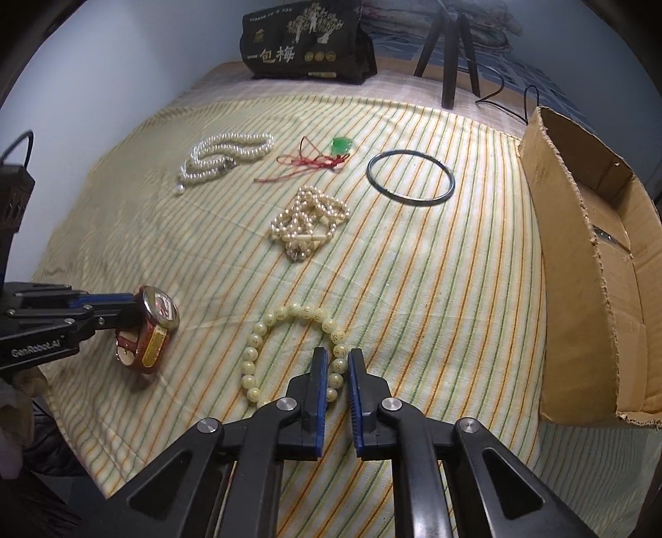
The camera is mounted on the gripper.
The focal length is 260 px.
| striped cloth in frame | 1 |
